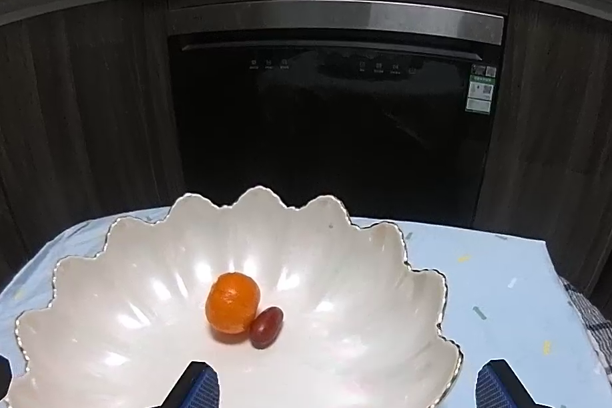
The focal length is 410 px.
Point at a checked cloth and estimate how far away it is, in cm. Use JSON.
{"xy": [608, 364], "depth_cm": 27.7}
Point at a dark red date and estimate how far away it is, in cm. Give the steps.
Pixel: (266, 327)
Edges: (253, 347), (279, 308)
Span in pixels = √((279 - 253)² + (347 - 308)²) = 47 px
True span ≈ 3.4 cm
Depth = focal length · true span / span in pixels = 410 · 3.4 / 47 = 29.7 cm
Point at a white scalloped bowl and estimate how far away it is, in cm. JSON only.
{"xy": [88, 350], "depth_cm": 25.1}
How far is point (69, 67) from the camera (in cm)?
45.1
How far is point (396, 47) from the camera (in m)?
0.607
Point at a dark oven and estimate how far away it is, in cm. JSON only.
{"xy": [335, 117], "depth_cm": 69.6}
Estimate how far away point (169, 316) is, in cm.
30.5
